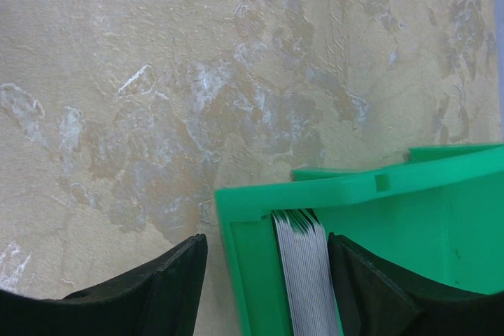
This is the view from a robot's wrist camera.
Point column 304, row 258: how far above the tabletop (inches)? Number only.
2.3
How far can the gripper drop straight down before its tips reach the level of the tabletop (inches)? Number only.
1.4
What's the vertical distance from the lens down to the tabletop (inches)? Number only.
6.8
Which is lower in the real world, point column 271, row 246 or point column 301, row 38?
point column 301, row 38
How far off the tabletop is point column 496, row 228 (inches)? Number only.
1.7
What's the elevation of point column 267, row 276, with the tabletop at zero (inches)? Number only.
1.8
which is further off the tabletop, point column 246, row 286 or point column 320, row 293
point column 320, row 293
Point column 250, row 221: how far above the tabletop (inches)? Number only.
1.8
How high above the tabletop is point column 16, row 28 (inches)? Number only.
0.0
